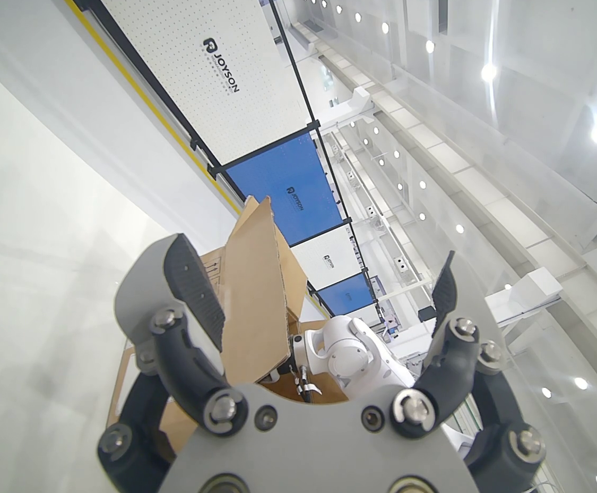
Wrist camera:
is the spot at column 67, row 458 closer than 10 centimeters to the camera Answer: nope
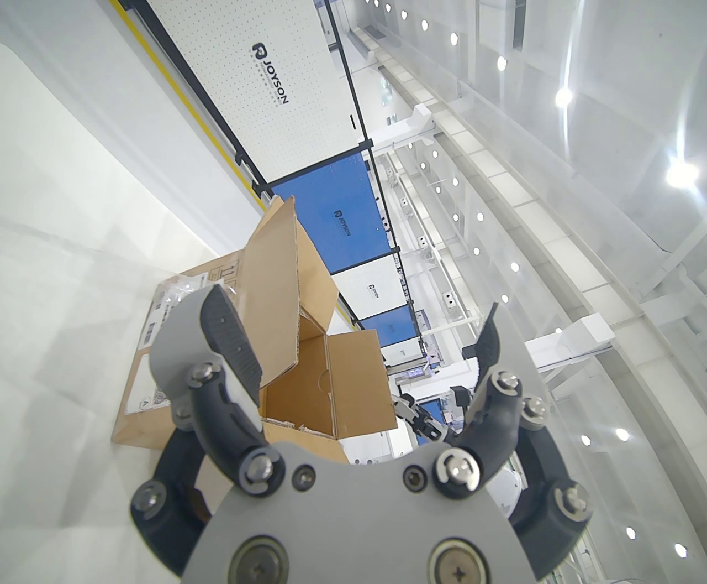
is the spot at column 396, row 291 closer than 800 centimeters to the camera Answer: yep
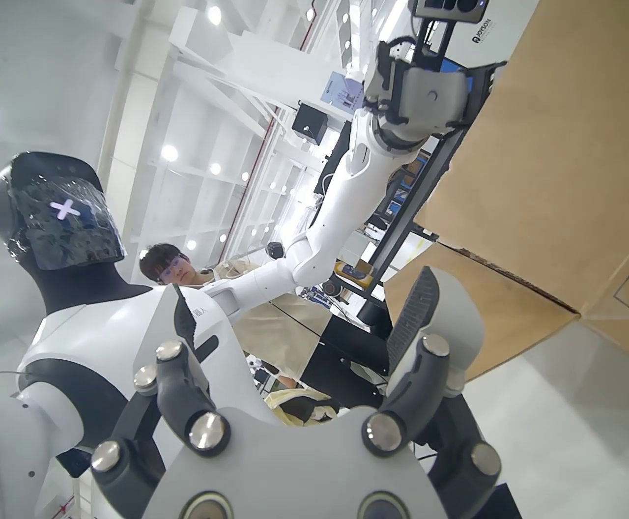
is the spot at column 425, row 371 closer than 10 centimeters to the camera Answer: yep
